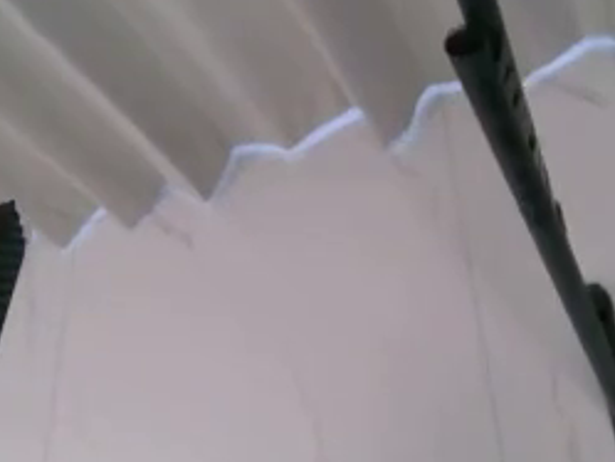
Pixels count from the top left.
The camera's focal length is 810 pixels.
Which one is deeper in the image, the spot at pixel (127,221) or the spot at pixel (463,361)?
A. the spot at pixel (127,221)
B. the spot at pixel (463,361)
A. the spot at pixel (127,221)
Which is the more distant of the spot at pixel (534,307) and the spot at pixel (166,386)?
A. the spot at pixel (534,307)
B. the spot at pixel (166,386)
B. the spot at pixel (166,386)
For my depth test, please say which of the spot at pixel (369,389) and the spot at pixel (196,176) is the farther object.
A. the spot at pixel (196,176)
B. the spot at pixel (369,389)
A. the spot at pixel (196,176)
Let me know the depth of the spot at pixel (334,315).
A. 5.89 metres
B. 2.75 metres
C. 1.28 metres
C. 1.28 metres
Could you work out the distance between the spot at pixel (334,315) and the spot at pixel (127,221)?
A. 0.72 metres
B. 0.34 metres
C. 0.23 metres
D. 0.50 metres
D. 0.50 metres
